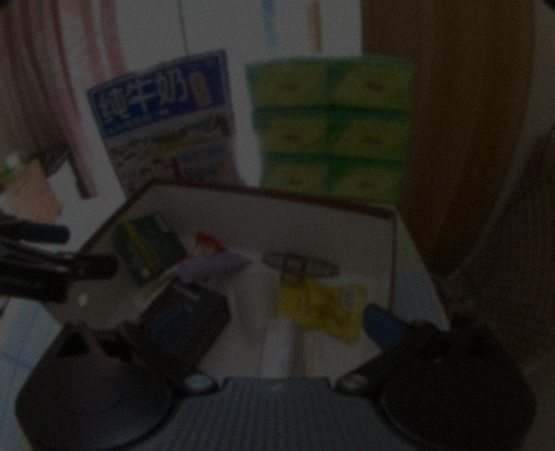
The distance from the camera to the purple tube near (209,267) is 31.8 cm.
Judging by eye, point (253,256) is 39.2 cm from the camera.
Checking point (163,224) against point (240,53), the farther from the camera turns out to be point (240,53).
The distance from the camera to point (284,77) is 36.9 cm.
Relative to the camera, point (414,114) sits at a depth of 47.2 cm.
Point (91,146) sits 124.0 cm from the camera.
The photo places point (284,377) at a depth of 20.9 cm.
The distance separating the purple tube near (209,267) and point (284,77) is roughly 30.3 cm.
